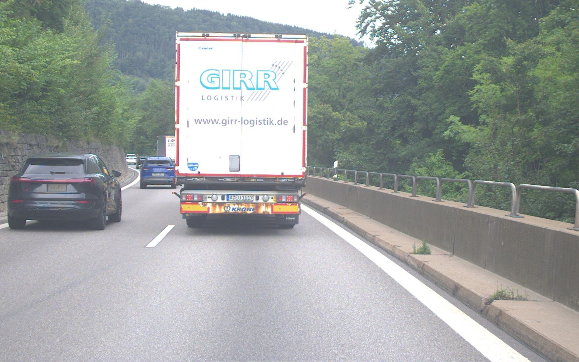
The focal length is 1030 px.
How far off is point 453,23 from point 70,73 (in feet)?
87.0

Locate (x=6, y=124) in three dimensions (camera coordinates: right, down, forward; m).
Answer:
(-7.91, -1.47, 29.09)

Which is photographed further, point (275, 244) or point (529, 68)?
point (529, 68)

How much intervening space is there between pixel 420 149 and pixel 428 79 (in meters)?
4.58

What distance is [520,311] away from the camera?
9508 millimetres

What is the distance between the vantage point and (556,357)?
7.89 m

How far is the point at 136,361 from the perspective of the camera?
7876mm

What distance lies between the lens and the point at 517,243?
1208 centimetres

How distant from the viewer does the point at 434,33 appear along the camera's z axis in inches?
2210

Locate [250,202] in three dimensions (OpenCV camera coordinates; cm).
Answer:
(-71, 48, 1969)

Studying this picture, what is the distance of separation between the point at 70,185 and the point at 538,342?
43.1 ft

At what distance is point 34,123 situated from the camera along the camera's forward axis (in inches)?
1275

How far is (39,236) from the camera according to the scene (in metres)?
19.9

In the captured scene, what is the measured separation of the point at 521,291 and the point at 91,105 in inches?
1392

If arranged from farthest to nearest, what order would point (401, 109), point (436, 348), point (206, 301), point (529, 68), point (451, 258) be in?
point (401, 109)
point (529, 68)
point (451, 258)
point (206, 301)
point (436, 348)

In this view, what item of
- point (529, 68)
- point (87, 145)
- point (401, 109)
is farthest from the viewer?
point (401, 109)

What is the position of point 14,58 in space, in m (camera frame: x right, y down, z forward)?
(-7.63, -3.28, 28.81)

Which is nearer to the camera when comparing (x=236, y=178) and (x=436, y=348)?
(x=436, y=348)

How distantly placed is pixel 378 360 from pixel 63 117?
104 ft

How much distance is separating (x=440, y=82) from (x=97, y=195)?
1415 inches

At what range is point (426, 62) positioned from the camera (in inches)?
2151

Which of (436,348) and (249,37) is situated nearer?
(436,348)

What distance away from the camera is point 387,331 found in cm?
935
